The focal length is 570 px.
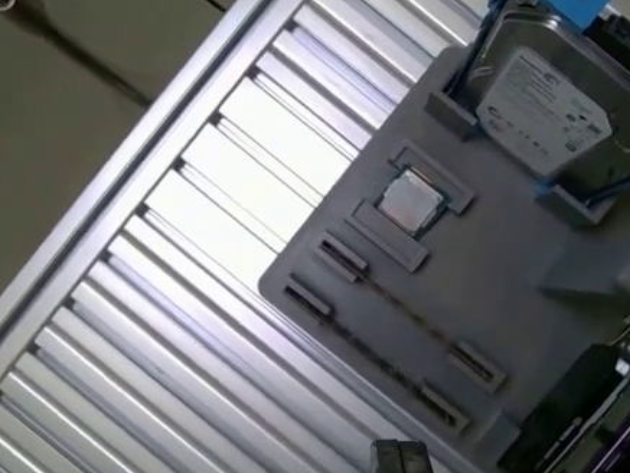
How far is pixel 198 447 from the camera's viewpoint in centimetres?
37.6

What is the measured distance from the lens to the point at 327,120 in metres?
0.383

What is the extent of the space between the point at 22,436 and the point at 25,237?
0.870 meters

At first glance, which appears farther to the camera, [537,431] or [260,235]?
[260,235]

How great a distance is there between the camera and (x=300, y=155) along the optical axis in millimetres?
383

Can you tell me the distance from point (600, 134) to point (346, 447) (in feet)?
0.799

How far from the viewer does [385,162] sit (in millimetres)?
370

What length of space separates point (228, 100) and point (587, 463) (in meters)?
0.340

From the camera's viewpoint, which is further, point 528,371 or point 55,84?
point 55,84

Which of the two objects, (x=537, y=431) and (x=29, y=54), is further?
(x=29, y=54)

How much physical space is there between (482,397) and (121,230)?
26.3cm

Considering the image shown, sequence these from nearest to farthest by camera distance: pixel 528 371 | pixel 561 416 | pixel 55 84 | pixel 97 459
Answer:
1. pixel 561 416
2. pixel 528 371
3. pixel 97 459
4. pixel 55 84

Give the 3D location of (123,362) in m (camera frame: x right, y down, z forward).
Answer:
(-0.128, 0.085, 0.385)

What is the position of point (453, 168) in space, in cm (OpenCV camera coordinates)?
(9.0, -4.4, 36.7)

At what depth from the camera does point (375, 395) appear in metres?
0.369

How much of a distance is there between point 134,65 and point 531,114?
1.011 meters

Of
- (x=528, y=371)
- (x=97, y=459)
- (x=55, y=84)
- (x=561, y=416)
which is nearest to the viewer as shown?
(x=561, y=416)

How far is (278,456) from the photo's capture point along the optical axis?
37.1 centimetres

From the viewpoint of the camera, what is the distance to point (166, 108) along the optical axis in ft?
1.288

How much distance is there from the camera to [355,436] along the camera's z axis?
36.8cm

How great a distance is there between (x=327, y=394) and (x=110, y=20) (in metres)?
1.034

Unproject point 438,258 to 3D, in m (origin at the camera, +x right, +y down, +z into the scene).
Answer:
(0.080, 0.015, 0.364)

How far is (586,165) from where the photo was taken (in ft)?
0.973
